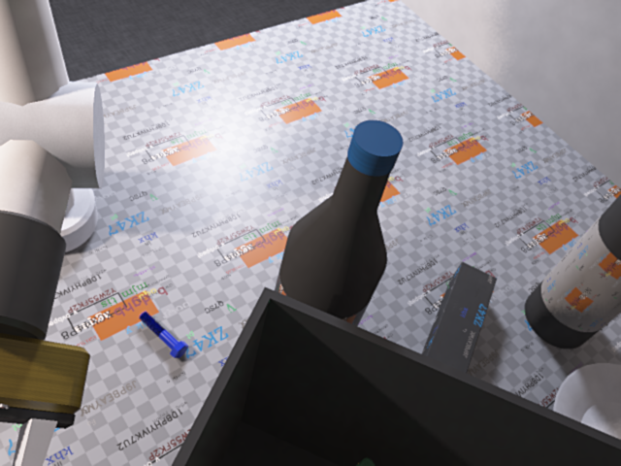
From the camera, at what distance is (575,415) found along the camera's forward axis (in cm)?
59.5

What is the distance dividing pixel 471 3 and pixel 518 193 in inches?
12.50

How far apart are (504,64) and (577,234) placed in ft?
0.96

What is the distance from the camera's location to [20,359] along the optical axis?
321 mm

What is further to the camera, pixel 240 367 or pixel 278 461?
pixel 278 461

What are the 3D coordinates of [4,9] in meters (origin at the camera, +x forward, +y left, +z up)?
(0.339, 0.173, 0.126)

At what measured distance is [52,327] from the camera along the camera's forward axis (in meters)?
0.56

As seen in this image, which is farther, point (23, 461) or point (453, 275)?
point (453, 275)

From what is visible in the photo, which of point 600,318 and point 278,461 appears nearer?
point 278,461

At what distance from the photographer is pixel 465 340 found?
1.934ft

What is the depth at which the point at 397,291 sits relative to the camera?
656mm

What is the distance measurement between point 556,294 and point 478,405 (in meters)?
0.29

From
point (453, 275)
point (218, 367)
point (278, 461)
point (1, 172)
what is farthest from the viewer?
point (453, 275)

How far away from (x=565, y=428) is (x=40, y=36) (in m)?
0.39

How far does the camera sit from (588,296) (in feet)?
1.90

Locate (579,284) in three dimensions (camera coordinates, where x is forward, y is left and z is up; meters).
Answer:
(0.580, -0.260, -0.050)

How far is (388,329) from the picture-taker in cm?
62.5

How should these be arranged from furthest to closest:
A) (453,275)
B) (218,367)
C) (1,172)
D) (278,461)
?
1. (453,275)
2. (218,367)
3. (278,461)
4. (1,172)

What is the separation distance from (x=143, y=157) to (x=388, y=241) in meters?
0.30

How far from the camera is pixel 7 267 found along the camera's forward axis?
1.040 ft

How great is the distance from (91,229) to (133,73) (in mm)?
266

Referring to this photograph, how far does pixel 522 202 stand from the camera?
2.537 ft

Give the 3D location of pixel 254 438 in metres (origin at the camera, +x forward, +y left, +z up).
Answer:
(0.531, 0.049, -0.182)
